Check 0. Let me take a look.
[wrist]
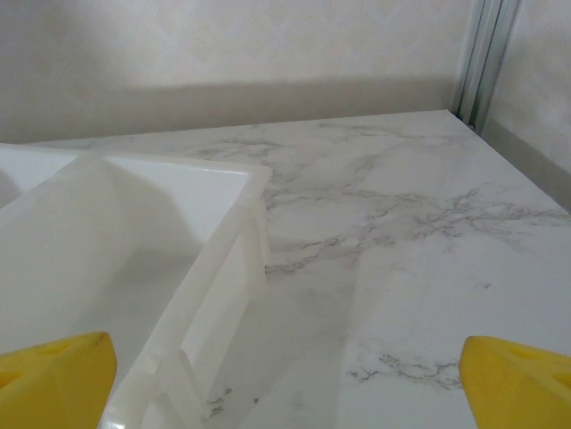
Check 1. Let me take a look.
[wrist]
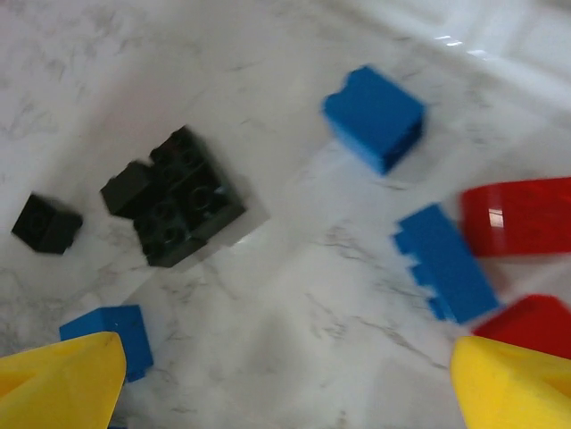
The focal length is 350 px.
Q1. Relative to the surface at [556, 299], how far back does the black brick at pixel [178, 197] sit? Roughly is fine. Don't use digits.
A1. seventy-three millimetres

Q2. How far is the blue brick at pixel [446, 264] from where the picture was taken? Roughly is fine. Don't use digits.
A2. one hundred forty-one millimetres

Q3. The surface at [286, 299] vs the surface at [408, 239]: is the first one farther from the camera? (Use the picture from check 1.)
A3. yep

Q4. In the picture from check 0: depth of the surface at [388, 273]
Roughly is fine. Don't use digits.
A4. two hundred forty-one millimetres

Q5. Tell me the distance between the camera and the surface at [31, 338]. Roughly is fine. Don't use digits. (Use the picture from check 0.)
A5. one hundred ninety-one millimetres

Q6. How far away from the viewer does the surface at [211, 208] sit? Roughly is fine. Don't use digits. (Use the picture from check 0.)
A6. two hundred sixteen millimetres

